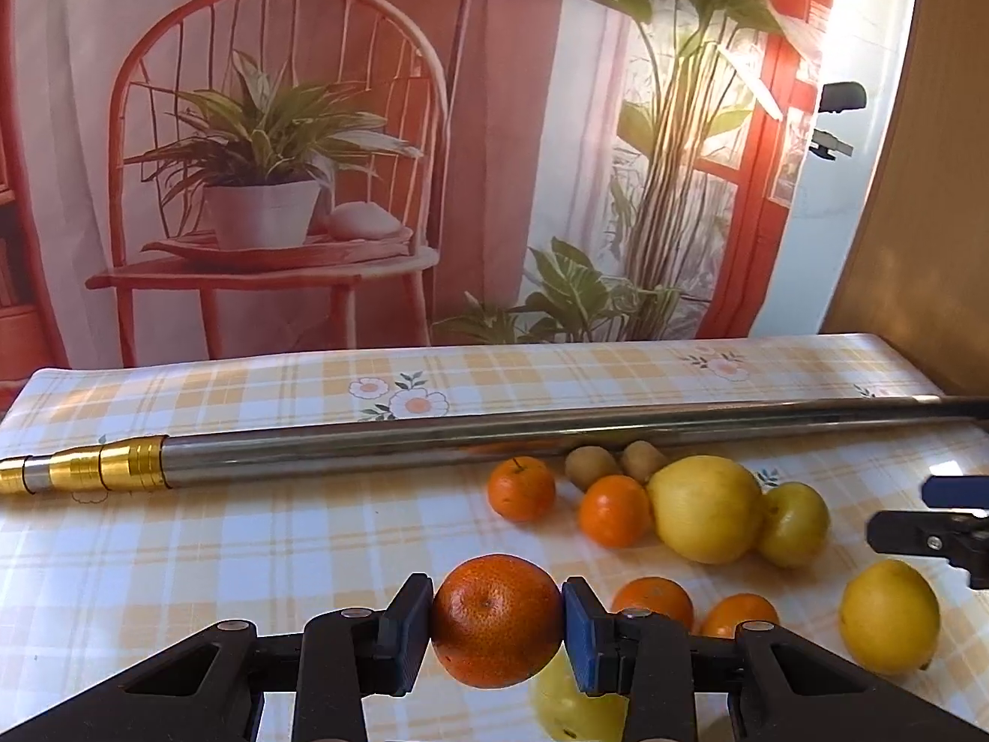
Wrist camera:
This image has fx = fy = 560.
Prompt: Report the point-to-point distance between the orange-and-white checked cloth at (43, 596) and the metal rod at (355, 446). (in cm)
Response: 19.0 centimetres.

Prompt: In this image, is the tangerine at (614, 511) narrower than 1.5 centimetres?
Response: No.

Prompt: what depth is the orange-and-white checked cloth at
(in cm)
Response: 20.9 centimetres.

Prompt: Camera-to-tangerine at (614, 511) range (cm)?
Response: 26.6 centimetres.

